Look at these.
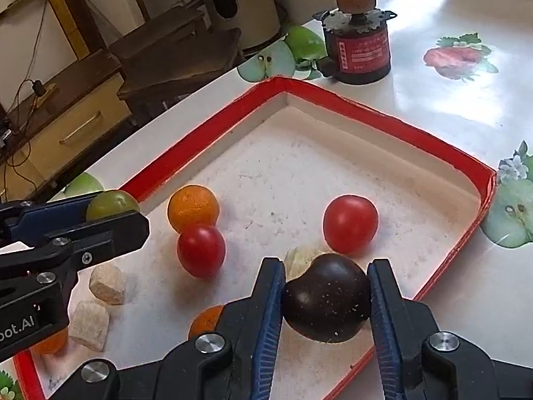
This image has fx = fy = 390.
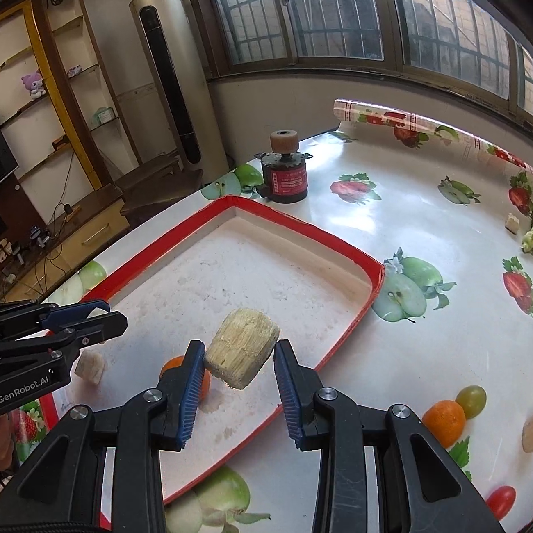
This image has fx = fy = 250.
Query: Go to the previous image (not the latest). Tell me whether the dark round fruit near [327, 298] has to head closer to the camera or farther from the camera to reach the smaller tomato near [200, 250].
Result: farther
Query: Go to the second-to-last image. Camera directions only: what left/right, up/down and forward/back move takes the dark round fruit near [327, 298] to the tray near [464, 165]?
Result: 8.6 centimeters to the right / 4.1 centimeters up / 11.8 centimeters forward
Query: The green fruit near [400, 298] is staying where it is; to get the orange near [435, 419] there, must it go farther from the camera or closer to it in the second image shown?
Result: farther
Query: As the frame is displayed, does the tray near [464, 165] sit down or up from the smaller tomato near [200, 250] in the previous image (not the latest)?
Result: up
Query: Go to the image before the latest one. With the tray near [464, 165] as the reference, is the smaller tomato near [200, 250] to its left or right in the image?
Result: left
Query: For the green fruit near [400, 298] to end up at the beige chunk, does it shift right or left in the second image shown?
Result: left
